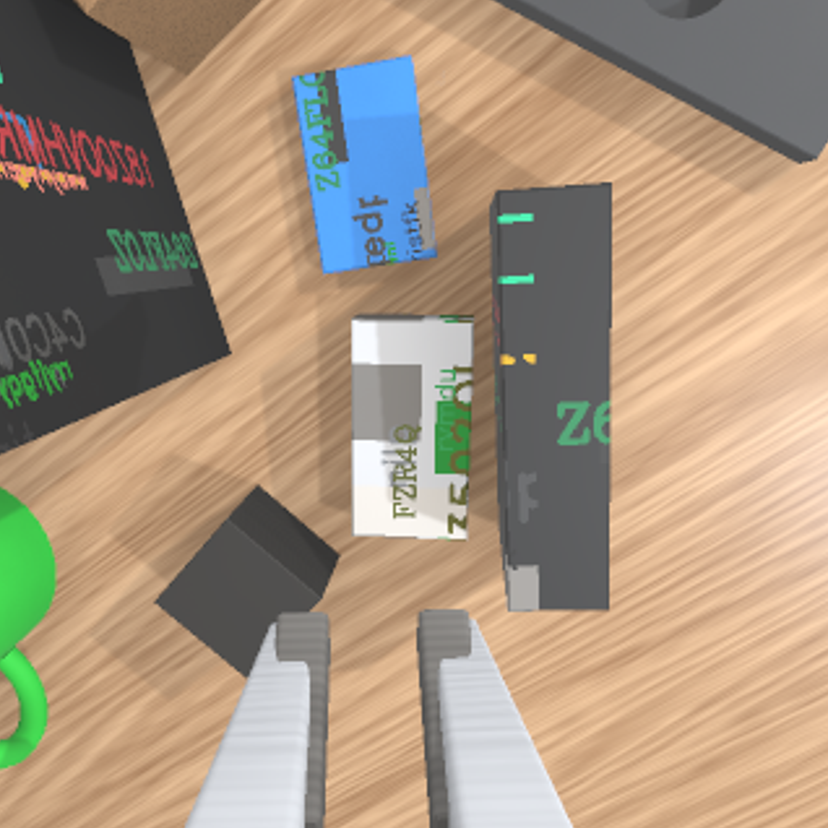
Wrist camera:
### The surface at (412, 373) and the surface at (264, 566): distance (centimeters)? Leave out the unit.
8.0

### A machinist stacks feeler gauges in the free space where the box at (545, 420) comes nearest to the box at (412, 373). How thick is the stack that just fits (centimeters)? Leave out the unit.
0.6

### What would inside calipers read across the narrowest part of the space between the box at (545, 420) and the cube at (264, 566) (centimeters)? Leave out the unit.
6.1

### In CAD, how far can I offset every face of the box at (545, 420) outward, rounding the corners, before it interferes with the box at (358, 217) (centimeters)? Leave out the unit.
1.8

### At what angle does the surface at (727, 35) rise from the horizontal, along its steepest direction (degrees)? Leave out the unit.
0

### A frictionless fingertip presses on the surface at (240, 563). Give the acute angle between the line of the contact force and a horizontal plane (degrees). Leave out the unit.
90

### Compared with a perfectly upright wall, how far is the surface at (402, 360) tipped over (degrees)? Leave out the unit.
90

